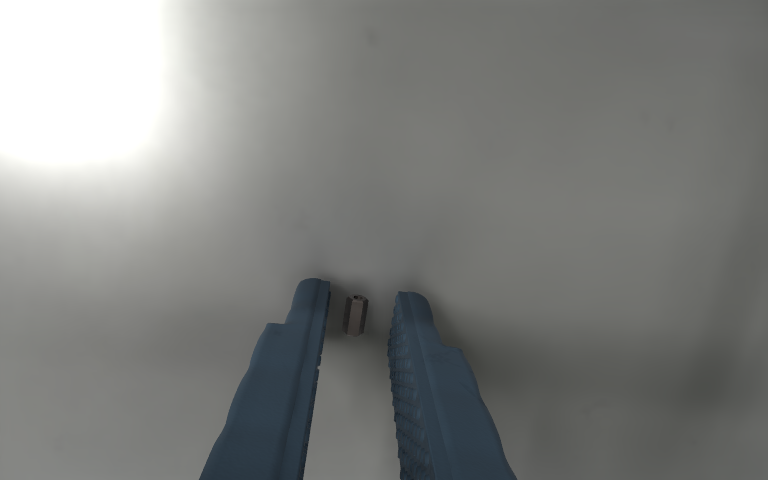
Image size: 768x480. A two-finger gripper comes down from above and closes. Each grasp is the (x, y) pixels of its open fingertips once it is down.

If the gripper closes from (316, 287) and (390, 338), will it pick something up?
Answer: No

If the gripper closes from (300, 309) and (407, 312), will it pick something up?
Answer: Yes

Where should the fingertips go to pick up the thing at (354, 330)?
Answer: [[312, 311], [395, 314]]

